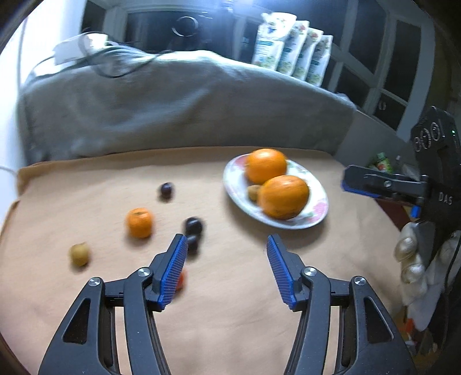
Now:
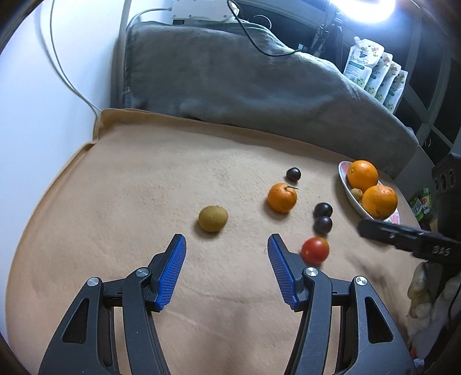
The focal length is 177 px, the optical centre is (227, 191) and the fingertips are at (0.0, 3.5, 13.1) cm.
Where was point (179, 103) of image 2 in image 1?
[69, 147]
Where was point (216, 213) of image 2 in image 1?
[75, 251]
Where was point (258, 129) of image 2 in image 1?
[140, 149]
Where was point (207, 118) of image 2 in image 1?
[92, 154]
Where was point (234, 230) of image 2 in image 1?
[99, 261]
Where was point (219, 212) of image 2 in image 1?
[77, 250]
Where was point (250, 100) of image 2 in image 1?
[118, 126]
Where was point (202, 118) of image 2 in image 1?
[88, 155]
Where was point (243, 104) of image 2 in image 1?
[112, 132]
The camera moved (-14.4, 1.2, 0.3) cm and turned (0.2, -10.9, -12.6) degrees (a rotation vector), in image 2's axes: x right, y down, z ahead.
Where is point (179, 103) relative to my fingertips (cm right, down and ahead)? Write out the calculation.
Match in image 1: (69, 147)
Lens distortion: too large to triangulate
Depth by eye ≈ 28.4 cm
Right of the camera ≈ -8.7 cm
Down from the camera ≈ -15.8 cm
Offset = (right, down, depth) - fingertips = (-8.7, -15.8, 28.4) - (0.0, 3.5, 13.1) = (-8.7, -19.3, 15.3) cm
Between the fingers? no
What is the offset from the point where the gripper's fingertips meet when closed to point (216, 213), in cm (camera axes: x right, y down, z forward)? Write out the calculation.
Match in image 1: (75, 251)
Lens distortion: too large to triangulate
Depth by eye ≈ 17.0 cm
Right of the camera = (x - centre x) * depth / focal length = (216 - 227) * 17.0 / 177 = -1.1 cm
Down from the camera = (y - centre y) * depth / focal length = (213 - 191) * 17.0 / 177 = 2.1 cm
Offset = (right, down, depth) - fingertips = (-1.1, 2.1, 17.0) - (0.0, 3.5, 13.1) = (-1.1, -1.4, 3.9) cm
Between the fingers? no
